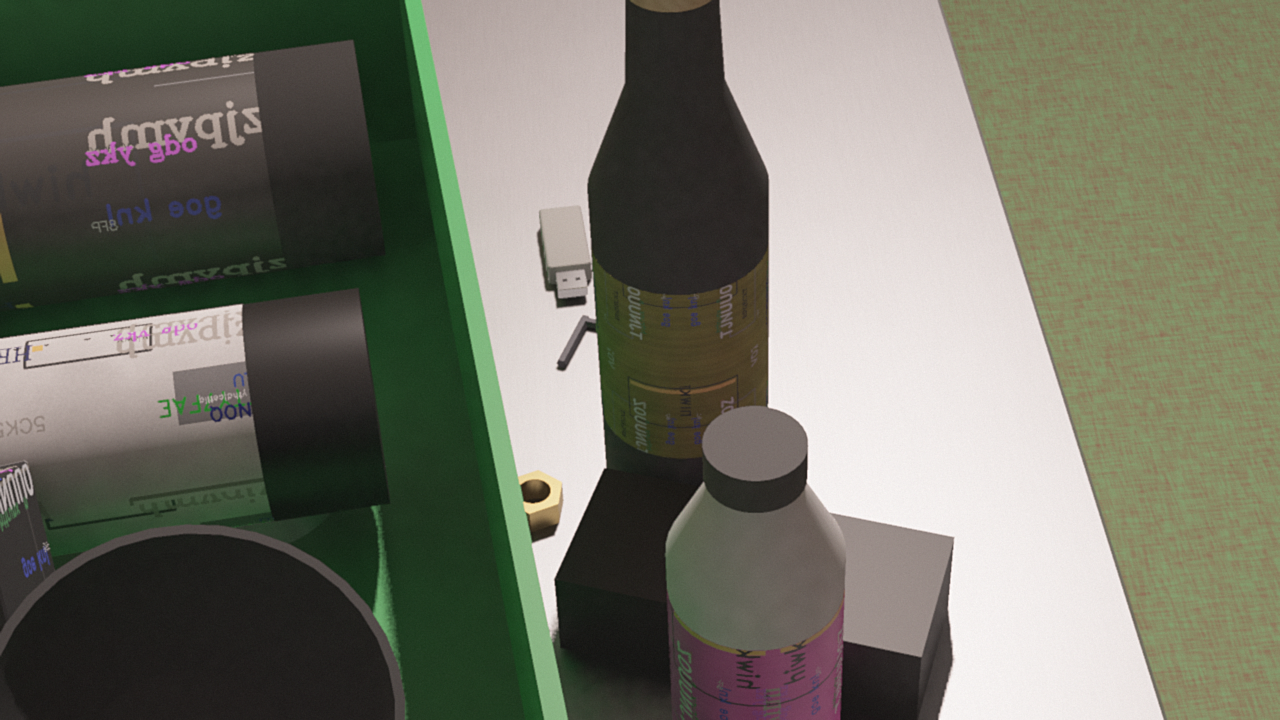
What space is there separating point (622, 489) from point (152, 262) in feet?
0.73

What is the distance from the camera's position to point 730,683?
0.65m

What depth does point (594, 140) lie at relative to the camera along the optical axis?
96.3 centimetres

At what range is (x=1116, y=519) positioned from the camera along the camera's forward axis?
1.68 metres

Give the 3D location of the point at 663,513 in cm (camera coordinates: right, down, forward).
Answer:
(0.8, 5.3, 74.5)

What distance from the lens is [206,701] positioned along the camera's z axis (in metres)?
0.67

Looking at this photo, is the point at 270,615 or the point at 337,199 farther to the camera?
the point at 337,199

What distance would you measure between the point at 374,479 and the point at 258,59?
214 millimetres

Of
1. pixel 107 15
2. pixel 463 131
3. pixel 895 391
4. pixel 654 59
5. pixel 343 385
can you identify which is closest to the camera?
pixel 654 59

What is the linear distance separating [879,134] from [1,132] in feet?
1.22

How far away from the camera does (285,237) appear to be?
854 mm

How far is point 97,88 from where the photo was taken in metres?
0.85

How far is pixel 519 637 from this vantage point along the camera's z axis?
0.66 meters

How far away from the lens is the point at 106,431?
71.1 cm

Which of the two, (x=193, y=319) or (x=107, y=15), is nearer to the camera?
(x=193, y=319)

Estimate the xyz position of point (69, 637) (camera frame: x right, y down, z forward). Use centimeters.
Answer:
(-17.1, 8.3, 65.3)

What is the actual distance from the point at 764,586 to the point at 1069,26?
65.09 inches
